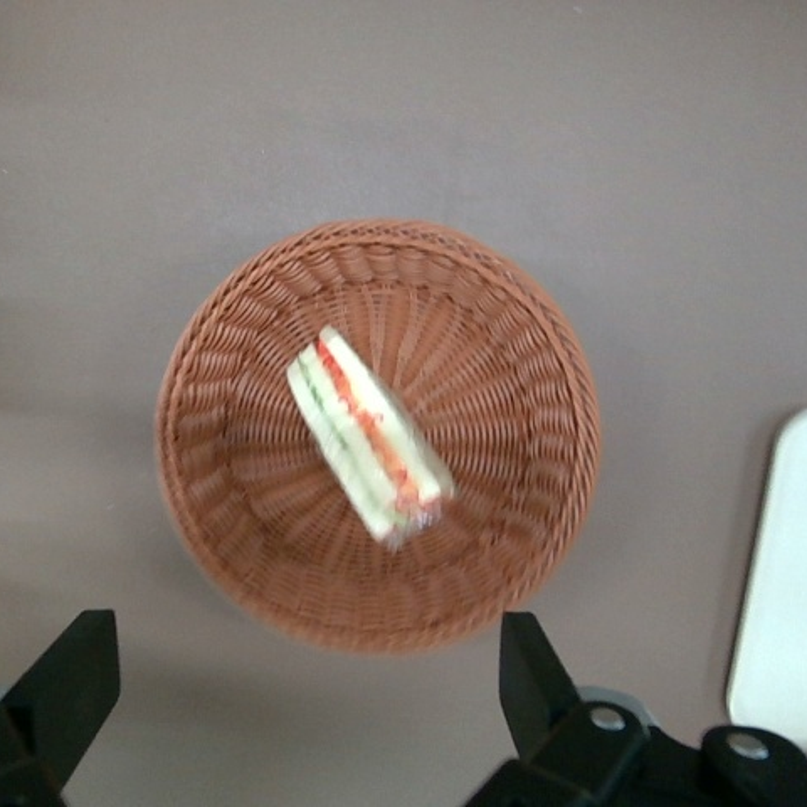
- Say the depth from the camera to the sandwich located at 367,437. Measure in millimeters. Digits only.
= 385
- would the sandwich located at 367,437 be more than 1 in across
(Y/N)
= Y.
